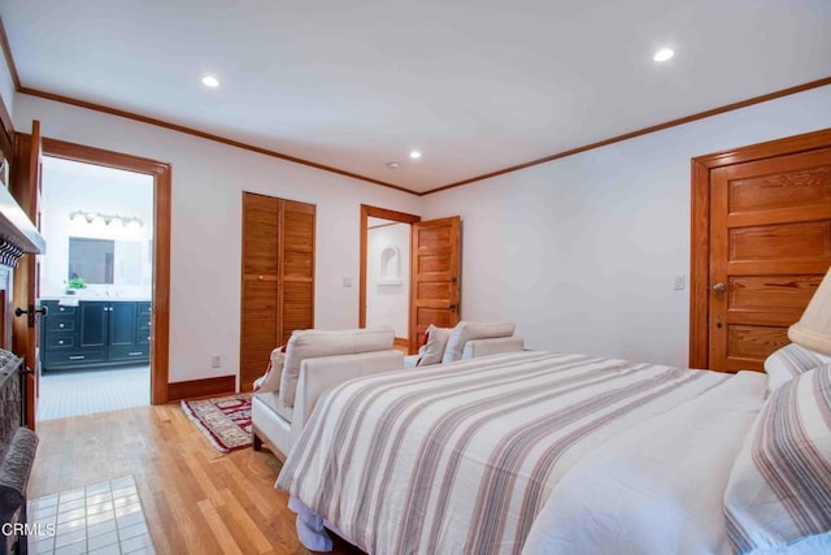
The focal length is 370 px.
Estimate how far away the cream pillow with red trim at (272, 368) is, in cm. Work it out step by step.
Opposite edges: (275, 348), (267, 392)
True size ≈ 24.3 cm
Size in pixels = √((275 - 267)² + (392 - 348)²) = 45 px
Distance from the camera = focal length × true size / size in pixels = 370 × 24.3 / 45 = 199.8 cm
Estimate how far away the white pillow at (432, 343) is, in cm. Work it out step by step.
Opposite edges: (434, 325), (419, 366)
True size ≈ 31.4 cm
Size in pixels = √((434 - 419)² + (366 - 325)²) = 44 px
Distance from the camera = focal length × true size / size in pixels = 370 × 31.4 / 44 = 264.0 cm
